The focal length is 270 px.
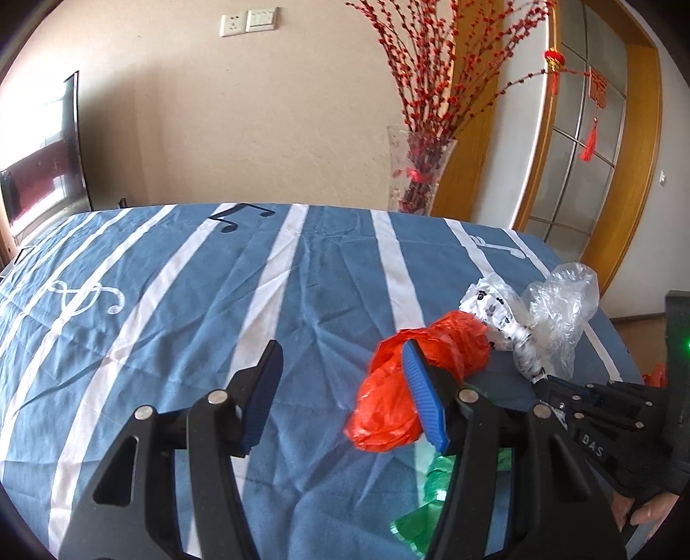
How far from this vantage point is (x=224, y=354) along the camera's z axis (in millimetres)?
187

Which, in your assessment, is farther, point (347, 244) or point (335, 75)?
point (335, 75)

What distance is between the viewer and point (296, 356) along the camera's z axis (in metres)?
0.194

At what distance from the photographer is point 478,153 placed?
0.675 m

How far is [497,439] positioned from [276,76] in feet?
2.755

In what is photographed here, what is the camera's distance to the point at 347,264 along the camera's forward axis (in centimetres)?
29.8

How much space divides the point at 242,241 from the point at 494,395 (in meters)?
0.324

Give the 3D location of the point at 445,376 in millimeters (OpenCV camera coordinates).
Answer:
(37, 34, 86)

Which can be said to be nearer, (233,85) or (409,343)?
(409,343)

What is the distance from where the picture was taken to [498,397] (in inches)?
6.66

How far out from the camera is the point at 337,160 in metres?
0.735

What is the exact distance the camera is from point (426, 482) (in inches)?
4.69

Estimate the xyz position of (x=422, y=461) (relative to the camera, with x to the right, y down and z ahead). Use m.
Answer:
(0.050, 0.113, 0.134)

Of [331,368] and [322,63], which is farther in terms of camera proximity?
[322,63]

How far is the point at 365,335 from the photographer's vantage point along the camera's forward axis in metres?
0.217

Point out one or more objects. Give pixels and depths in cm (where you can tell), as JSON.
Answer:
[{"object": "white black-spotted wrapper", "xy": [500, 315], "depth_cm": 20.4}, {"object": "clear plastic bag", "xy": [561, 310]}, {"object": "red plastic bag", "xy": [388, 403], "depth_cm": 13.0}, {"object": "blue striped tablecloth", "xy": [216, 302], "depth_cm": 23.2}, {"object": "glazed door", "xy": [595, 142]}, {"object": "TV", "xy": [39, 160]}]

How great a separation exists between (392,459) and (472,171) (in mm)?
830

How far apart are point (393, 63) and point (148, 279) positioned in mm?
489
